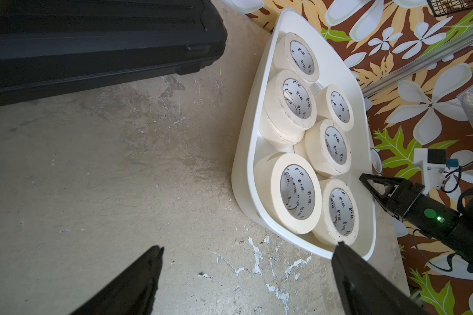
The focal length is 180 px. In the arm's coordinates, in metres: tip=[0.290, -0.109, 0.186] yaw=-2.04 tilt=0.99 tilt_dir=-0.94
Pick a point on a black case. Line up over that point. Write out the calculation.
Black case: pixel (72, 45)
Spot straight below the gripper: (173, 240)
Error right in the picture ≈ -0.129 m
Error up in the picture ≈ 0.159 m
Picture right, in the arm's axes = (cos(yaw), sin(yaw)) = (cos(-2.04), sin(-2.04)) = (-0.452, -0.892)
Picture up, in the arm's axes = (-sin(yaw), cos(yaw)) = (0.892, -0.452)
Move = error right × picture right + error up × picture up = -0.129 × (-0.452, -0.892) + 0.159 × (0.892, -0.452) = (0.200, 0.043) m
Target = tip + move = (0.290, -0.109) + (0.200, 0.043) = (0.490, -0.066) m
Distance to move = √(0.200² + 0.043²) = 0.205 m
Already lined up (within 0.02 m)? 0.205 ≥ 0.02, so no
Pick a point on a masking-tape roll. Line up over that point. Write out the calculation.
Masking-tape roll: pixel (324, 145)
Spot straight below the gripper: (173, 240)
Error right in the picture ≈ 0.237 m
Error up in the picture ≈ 0.155 m
Picture right, in the arm's axes = (cos(yaw), sin(yaw)) = (cos(-2.04), sin(-2.04)) = (-0.452, -0.892)
Picture up, in the arm's axes = (-sin(yaw), cos(yaw)) = (0.892, -0.452)
Move = error right × picture right + error up × picture up = 0.237 × (-0.452, -0.892) + 0.155 × (0.892, -0.452) = (0.031, -0.281) m
Target = tip + move = (0.290, -0.109) + (0.031, -0.281) = (0.321, -0.390) m
Distance to move = √(0.031² + (-0.281)²) = 0.283 m
Already lined up (within 0.02 m)? 0.283 ≥ 0.02, so no
